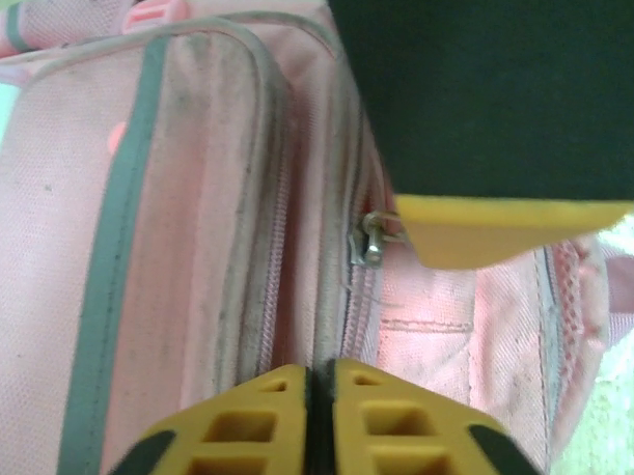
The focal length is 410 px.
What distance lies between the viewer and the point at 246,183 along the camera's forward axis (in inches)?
4.19

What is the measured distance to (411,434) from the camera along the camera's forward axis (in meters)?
0.072

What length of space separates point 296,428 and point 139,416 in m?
0.066

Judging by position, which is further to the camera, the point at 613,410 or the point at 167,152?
the point at 613,410

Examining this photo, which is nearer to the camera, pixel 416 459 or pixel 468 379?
pixel 416 459

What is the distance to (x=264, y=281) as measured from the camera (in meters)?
0.103

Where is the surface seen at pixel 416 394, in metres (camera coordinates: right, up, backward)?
(0.018, -0.028, -0.073)

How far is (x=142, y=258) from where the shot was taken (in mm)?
116

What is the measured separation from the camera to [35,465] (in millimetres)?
113

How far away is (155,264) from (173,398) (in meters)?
0.037

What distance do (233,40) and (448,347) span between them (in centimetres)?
11.1

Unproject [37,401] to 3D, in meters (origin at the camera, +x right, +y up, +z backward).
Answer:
(-0.082, -0.048, -0.117)

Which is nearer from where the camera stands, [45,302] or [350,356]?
[350,356]

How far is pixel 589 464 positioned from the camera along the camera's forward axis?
18.1 centimetres

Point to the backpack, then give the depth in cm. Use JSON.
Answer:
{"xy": [193, 193], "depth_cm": 11.7}

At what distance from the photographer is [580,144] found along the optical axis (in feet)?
0.145

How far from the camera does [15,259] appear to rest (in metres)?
0.133
